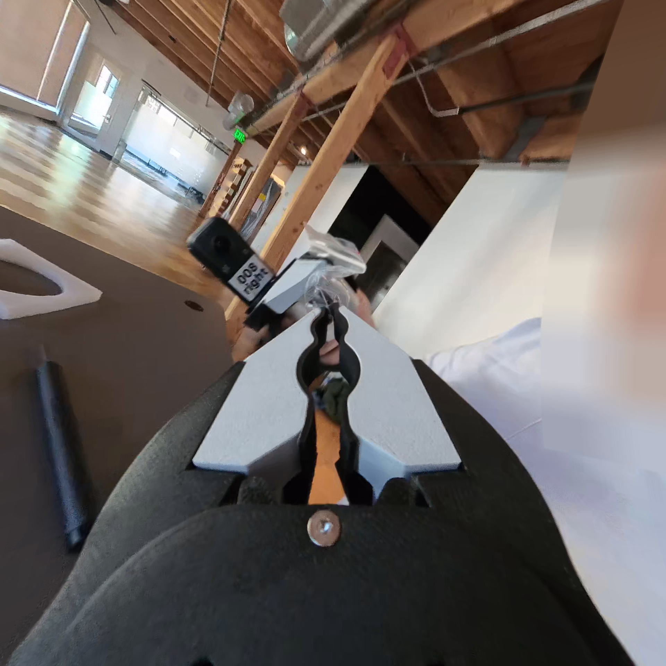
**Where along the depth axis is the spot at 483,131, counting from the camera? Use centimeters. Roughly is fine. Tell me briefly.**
From the lens, the spot at 483,131 is about 257 cm away.

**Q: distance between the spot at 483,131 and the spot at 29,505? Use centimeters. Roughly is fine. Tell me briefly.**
The 3D distance between the spot at 483,131 and the spot at 29,505 comes to 347 cm.

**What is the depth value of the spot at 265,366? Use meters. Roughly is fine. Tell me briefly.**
From the viewpoint of this photo, the spot at 265,366 is 0.09 m away.

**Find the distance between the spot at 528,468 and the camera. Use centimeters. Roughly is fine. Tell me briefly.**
The spot at 528,468 appears at a camera distance of 23 cm.

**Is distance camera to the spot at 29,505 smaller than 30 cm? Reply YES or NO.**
YES

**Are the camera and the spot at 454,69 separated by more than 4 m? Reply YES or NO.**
NO

